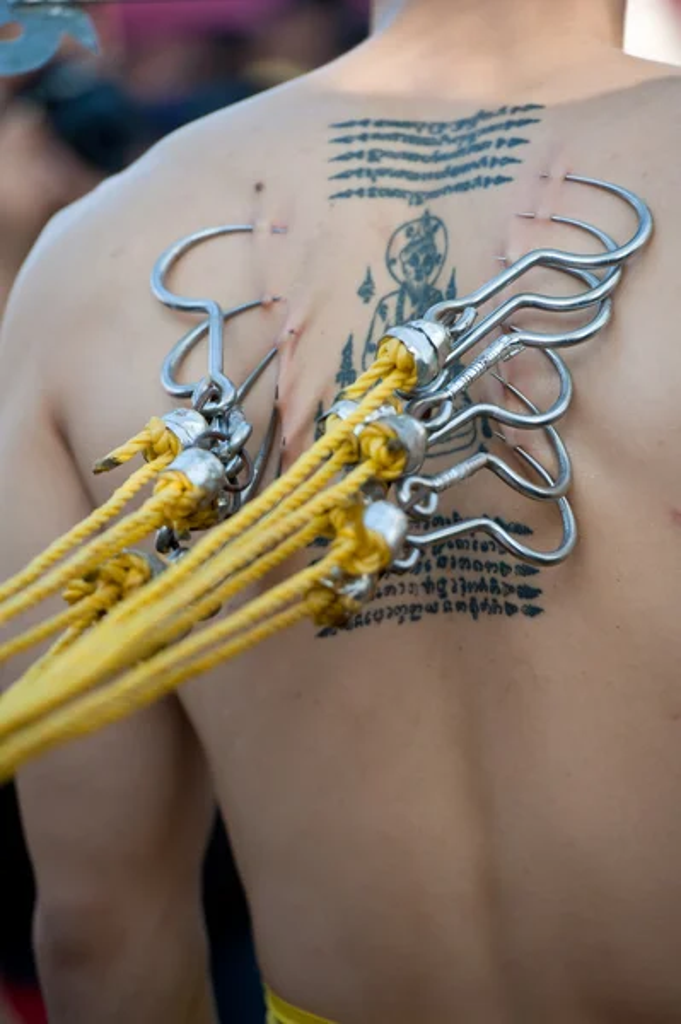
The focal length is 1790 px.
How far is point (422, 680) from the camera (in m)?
0.935
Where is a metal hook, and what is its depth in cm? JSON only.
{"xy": [557, 256], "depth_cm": 88.5}
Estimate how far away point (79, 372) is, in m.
0.997
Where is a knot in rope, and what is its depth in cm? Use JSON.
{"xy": [108, 584], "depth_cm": 84.2}
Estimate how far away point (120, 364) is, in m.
0.985
